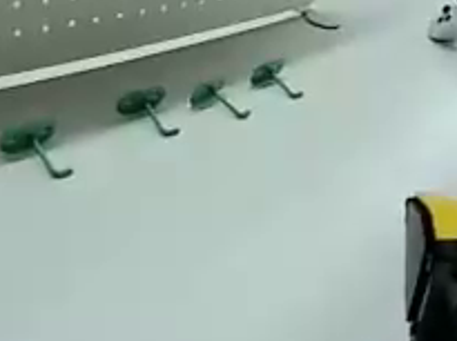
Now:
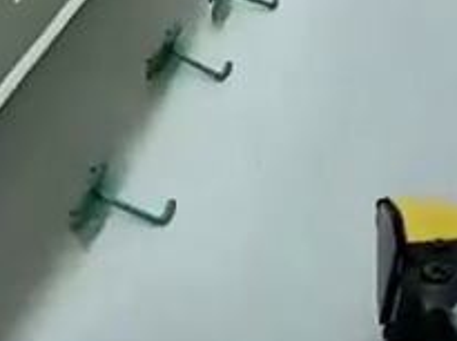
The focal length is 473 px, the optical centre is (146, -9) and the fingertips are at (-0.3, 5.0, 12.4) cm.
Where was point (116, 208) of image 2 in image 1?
[38, 156]
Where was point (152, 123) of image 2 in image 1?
[99, 133]
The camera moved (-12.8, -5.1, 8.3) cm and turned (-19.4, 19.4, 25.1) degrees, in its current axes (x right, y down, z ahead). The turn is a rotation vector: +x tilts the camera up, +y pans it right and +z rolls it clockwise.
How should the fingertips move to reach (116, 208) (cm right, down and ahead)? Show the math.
Match in image 1: (38, 156)
Lens distortion: large, but it has little effect on this depth
Without the rotation = (38, 156) rotated by (19.4, -19.4, -25.1) degrees = (-78, 69)
Parallax in x = -78 - 116 = -194 px
Pixels from centre = -78 - 146 = -224 px
Depth = (focal length · move right - pixels from centre · move ahead) / parallax = (473 · (-12.8) - (-224) · 8.3) / (-194) = (-6054.4 - (-1859.2)) / (-194) = -4195.2 / (-194) = 21.6 cm
Right of the camera ≈ -1.5 cm
Down from the camera ≈ 10.7 cm
From the fingertips = (right, down, depth) - fingertips = (-1.5, 10.7, 21.6) - (-0.3, 5.0, 12.4) = (-1.2, 5.7, 9.2) cm
Between the fingers? no
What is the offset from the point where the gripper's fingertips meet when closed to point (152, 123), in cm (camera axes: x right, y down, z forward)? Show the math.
Match in image 1: (99, 133)
Lens distortion: small
Without the rotation = (99, 133) rotated by (19.4, -19.4, -25.1) degrees = (-30, 19)
Parallax in x = -30 - 152 = -182 px
Pixels from centre = -30 - 146 = -176 px
Depth = (focal length · move right - pixels from centre · move ahead) / parallax = (473 · (-12.8) - (-176) · 8.3) / (-182) = (-6054.4 - (-1460.8)) / (-182) = -4593.6 / (-182) = 25.2 cm
Right of the camera ≈ 0.3 cm
Down from the camera ≈ 7.2 cm
From the fingertips = (right, down, depth) - fingertips = (0.3, 7.2, 25.2) - (-0.3, 5.0, 12.4) = (0.6, 2.2, 12.8) cm
Between the fingers? no
